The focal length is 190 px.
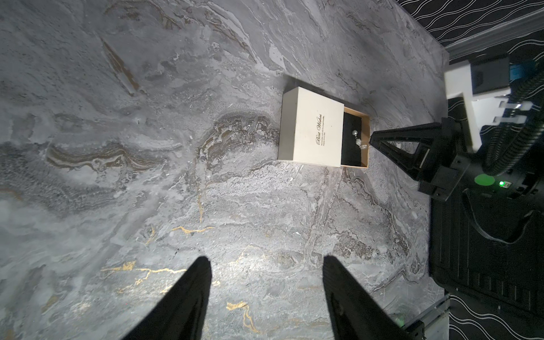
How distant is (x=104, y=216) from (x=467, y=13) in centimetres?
89.4

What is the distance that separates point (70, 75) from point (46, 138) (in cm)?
5.4

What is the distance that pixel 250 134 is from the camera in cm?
25.2

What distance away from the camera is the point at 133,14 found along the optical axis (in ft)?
0.616

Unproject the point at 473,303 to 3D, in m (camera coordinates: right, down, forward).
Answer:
(0.602, 0.390, 0.554)

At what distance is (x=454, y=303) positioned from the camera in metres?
0.593

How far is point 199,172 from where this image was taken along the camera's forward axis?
22.0 cm

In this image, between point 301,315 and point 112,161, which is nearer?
point 112,161

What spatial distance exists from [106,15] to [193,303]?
0.241m

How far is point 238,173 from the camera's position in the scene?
0.244 meters

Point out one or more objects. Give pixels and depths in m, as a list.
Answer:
- drawer-style jewelry box [312,129]: 0.261 m
- earrings [357,139]: 0.333 m

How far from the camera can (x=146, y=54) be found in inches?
7.63

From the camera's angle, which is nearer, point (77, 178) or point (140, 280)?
point (77, 178)

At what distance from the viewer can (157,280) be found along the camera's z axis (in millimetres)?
199

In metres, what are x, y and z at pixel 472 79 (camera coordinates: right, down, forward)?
(0.229, -0.085, 0.212)

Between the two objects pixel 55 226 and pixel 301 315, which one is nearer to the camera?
pixel 55 226

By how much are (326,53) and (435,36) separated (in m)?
0.555

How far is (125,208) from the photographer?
18.5 cm
